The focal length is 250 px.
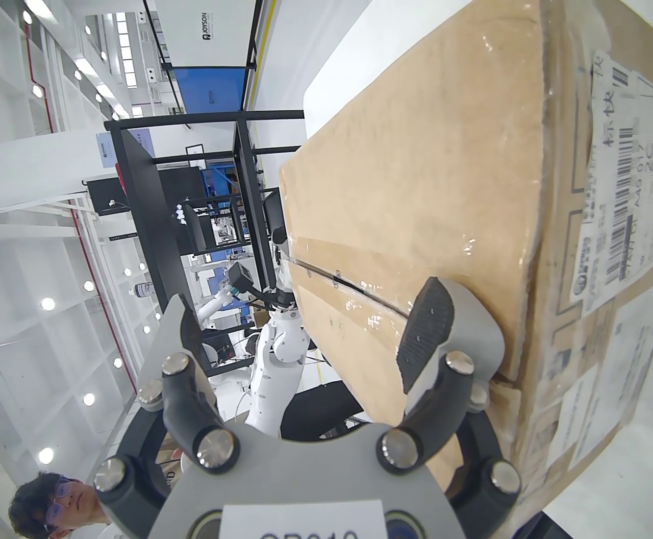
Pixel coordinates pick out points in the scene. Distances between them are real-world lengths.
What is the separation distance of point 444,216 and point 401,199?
1.13 inches

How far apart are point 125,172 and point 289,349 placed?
66.4 cm

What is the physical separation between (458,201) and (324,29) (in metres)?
2.080

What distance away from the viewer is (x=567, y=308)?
0.284 feet

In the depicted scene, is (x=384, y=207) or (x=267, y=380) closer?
(x=384, y=207)

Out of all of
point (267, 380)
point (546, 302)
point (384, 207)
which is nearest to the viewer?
point (546, 302)

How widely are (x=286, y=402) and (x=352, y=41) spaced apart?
2.307 ft

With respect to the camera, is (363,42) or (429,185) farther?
(363,42)

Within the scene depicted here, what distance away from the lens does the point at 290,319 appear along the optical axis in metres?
0.526

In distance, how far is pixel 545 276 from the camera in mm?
82

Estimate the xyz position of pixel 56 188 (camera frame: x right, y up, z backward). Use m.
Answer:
(-3.462, 1.173, -3.118)

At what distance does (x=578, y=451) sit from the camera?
124 millimetres

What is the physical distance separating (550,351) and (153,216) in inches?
37.54

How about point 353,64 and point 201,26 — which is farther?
point 201,26

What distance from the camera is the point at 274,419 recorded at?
0.565 metres

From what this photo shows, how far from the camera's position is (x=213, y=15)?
2074 millimetres

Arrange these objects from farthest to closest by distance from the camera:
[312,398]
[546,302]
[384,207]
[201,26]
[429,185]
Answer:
[201,26]
[312,398]
[384,207]
[429,185]
[546,302]

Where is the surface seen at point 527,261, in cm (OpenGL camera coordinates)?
(7.4, 0.5, -8.3)

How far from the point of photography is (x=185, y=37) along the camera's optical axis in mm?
2199

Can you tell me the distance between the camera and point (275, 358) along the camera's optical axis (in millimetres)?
551

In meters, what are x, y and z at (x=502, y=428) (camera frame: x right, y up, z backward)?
(0.081, -0.066, -0.103)

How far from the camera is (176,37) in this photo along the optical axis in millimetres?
2178

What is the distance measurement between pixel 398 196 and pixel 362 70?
0.360 metres
